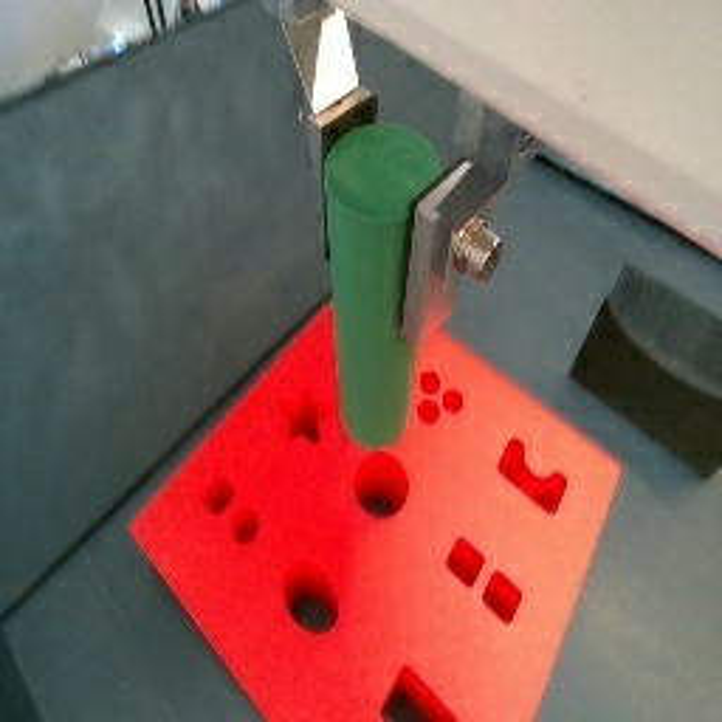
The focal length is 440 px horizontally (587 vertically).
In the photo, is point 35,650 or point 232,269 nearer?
point 35,650

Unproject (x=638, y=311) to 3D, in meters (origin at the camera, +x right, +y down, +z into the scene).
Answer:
(0.271, -0.037, 0.415)

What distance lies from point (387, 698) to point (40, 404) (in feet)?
0.87

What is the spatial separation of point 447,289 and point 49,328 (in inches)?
11.66

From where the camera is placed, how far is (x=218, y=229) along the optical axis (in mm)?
371

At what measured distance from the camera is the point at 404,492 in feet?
0.98

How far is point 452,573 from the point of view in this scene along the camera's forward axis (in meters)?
0.26

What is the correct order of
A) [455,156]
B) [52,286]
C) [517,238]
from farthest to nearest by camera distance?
[455,156] → [517,238] → [52,286]

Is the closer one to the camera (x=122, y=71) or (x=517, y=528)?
(x=517, y=528)

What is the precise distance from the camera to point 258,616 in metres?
0.25

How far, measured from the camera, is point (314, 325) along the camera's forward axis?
354mm

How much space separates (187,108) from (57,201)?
0.371 feet

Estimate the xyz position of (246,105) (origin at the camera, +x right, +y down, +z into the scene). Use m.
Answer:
(-0.093, -0.170, 0.385)

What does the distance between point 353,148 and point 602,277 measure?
16.72 inches

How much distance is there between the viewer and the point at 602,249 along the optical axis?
1.588 feet

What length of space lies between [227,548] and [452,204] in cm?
21.8

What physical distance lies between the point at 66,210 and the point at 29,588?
0.645 feet

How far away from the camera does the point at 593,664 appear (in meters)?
0.28

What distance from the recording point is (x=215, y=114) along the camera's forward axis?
370mm

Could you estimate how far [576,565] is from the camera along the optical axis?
26.4cm

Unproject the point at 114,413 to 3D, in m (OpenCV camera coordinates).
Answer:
(-0.177, 0.027, 0.326)

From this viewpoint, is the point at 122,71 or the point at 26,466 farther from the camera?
the point at 122,71

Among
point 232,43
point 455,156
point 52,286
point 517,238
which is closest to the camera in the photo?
point 52,286
